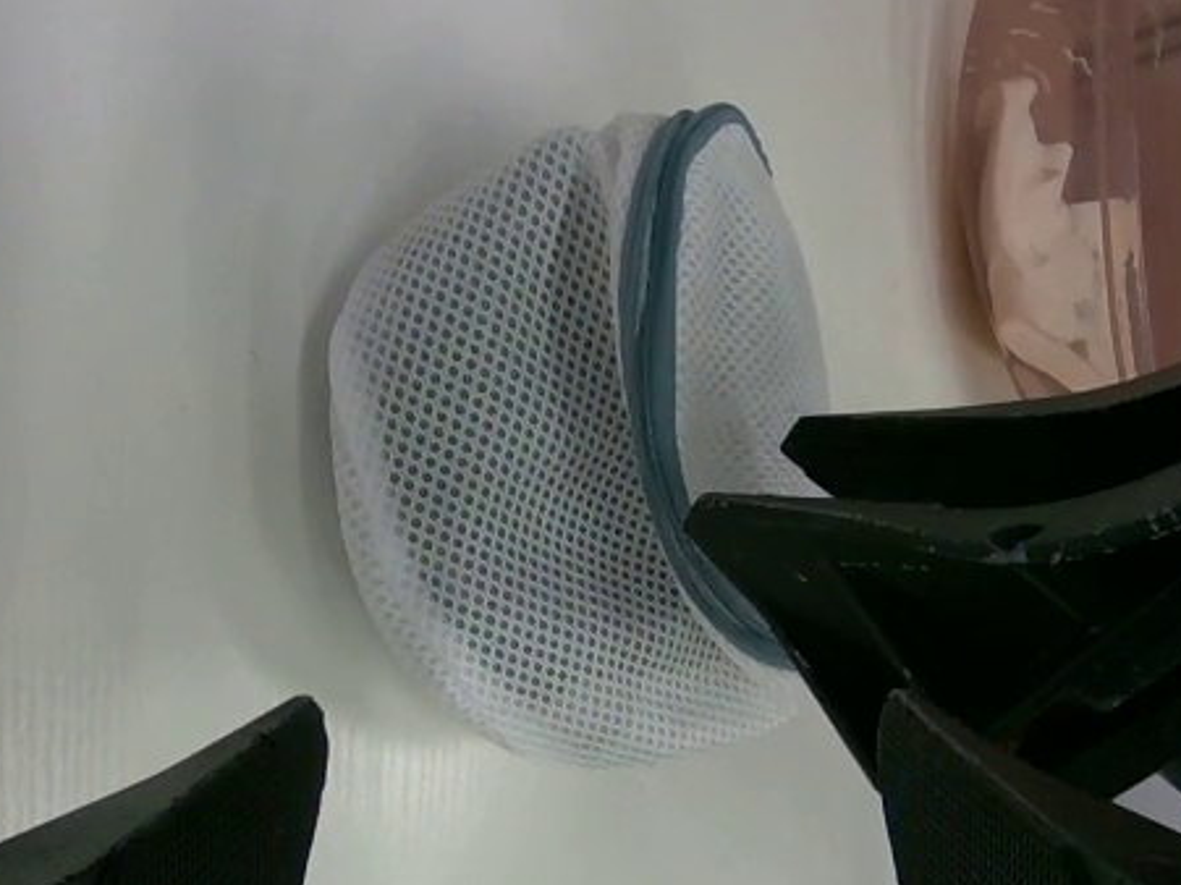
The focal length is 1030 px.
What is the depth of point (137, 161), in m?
0.260
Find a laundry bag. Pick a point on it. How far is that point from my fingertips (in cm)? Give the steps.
Where the fingertips would meet: at (592, 715), depth: about 14.9 cm
Laundry bag: at (538, 477), depth: about 27.1 cm
Ahead = object depth - fingertip depth = 27.1 - 14.9 = 12.2 cm
Right of the fingertips: about -1.6 cm
Down from the fingertips: about -4.7 cm
Distance = sqrt(ahead^2 + right^2 + down^2) = sqrt(12.2^2 + (-1.6)^2 + (-4.7)^2) = 13.2 cm
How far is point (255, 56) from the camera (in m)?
0.284
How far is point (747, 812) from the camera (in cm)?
46.2
